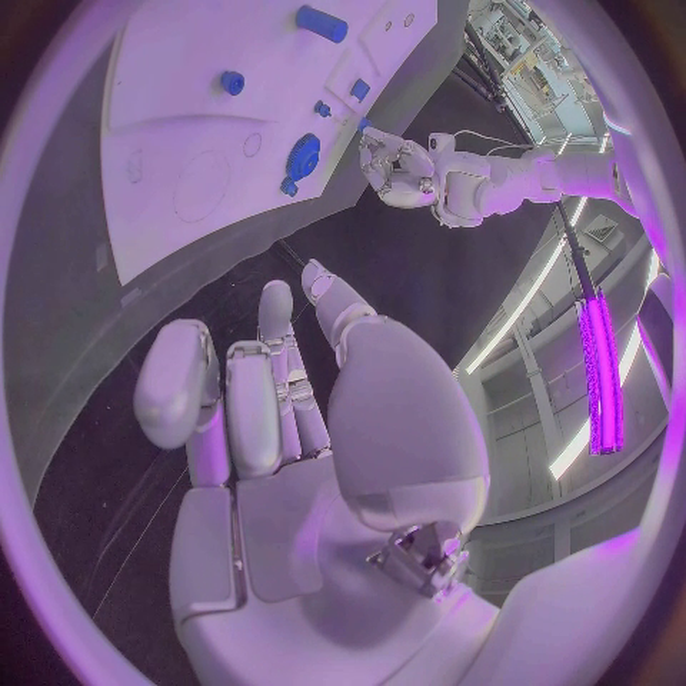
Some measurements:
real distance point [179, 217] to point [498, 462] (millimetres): 3372
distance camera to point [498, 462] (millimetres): 1951
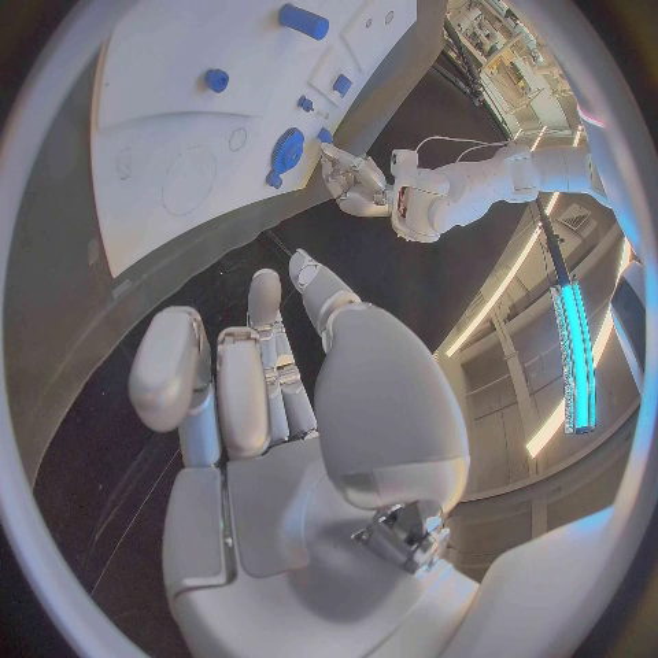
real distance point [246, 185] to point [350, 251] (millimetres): 828
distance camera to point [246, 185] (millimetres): 213
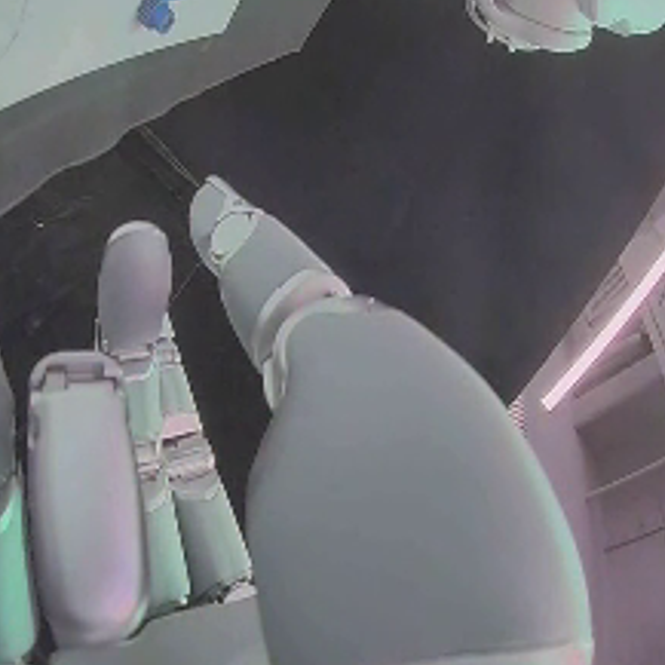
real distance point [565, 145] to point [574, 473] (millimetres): 1923
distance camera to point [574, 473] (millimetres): 2344
